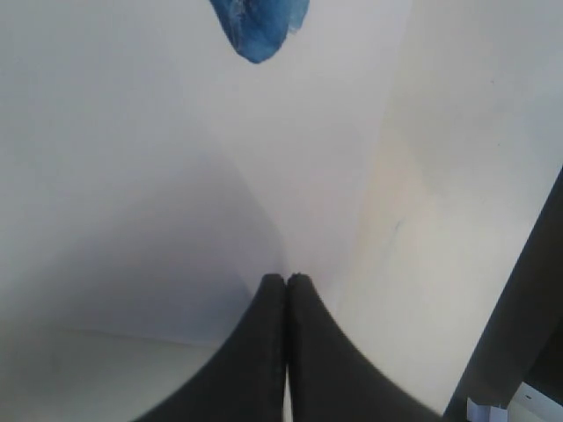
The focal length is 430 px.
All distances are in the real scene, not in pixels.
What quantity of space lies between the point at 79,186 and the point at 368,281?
0.102 metres

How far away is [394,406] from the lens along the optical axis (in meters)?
0.063

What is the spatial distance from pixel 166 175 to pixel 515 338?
0.409 m

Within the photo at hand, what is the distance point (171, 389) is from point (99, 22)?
0.086 metres

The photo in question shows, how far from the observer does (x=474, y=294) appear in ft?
0.676

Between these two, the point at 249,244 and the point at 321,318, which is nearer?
the point at 321,318

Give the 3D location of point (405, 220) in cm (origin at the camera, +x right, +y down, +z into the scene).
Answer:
(4.8, 1.1, 16.8)

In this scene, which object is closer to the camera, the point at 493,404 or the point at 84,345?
the point at 84,345

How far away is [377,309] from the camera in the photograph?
0.158 m

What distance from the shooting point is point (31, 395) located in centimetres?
8.6

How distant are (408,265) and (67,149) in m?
0.129

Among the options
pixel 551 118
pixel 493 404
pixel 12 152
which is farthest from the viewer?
pixel 493 404

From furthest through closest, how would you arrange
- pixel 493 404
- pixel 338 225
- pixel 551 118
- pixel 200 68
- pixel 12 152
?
pixel 493 404 > pixel 551 118 > pixel 338 225 > pixel 200 68 > pixel 12 152

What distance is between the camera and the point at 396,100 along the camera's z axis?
0.164 meters

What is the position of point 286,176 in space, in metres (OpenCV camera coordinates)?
(0.002, -0.005, 0.129)

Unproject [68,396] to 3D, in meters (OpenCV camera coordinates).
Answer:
(-0.044, 0.043, 0.091)

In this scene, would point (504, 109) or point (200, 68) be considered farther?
point (504, 109)

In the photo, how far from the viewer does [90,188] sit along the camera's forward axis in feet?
0.305

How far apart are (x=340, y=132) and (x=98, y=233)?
0.083 metres

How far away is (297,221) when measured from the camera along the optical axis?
0.431ft

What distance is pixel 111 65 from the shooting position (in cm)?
9.6

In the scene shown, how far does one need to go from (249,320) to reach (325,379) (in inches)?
0.96

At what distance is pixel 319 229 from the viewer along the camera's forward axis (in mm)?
138
